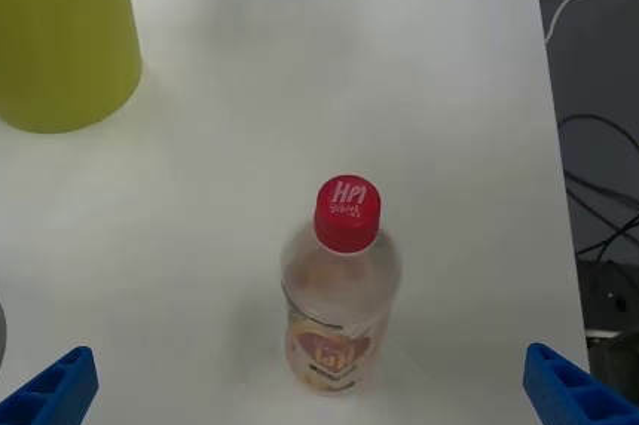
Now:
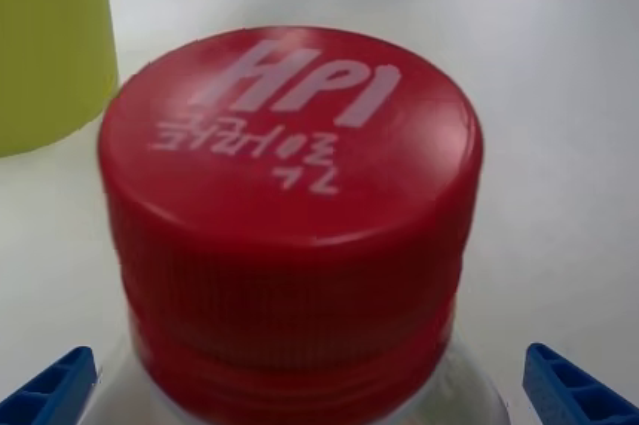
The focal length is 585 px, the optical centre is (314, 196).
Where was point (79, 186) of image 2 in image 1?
[140, 144]
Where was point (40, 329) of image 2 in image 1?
[154, 236]
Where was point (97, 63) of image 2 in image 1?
[128, 55]
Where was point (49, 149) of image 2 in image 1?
[108, 119]
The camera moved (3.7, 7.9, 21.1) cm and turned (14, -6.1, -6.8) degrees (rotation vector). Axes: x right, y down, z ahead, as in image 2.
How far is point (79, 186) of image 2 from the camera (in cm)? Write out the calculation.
In image 1: (140, 144)
Lens distortion: small
Without the rotation = (140, 144) rotated by (-14, 6.1, 6.8) degrees = (204, 271)
Shift in x = 204 − 79 = 125 px
Pixels from centre = 204 − 314 = -110 px
Depth = (focal length × move right − pixels from centre × move ahead) ÷ shift = (585 × 3.7 − (-110) × 21.1) ÷ 125 = (2164.5 − (-2321)) ÷ 125 = 4485.5 ÷ 125 = 35.9 cm
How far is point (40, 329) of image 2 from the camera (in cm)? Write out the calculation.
In image 1: (154, 236)
Lens distortion: small
Without the rotation = (154, 236) rotated by (-14, 6.1, 6.8) degrees = (202, 366)
Shift in x = 202 − 40 = 162 px
Pixels from centre = 202 − 314 = -112 px
Depth = (focal length × move right − pixels from centre × move ahead) ÷ shift = (585 × 3.7 − (-112) × 21.1) ÷ 162 = (2164.5 − (-2363.2)) ÷ 162 = 4527.7 ÷ 162 = 27.9 cm
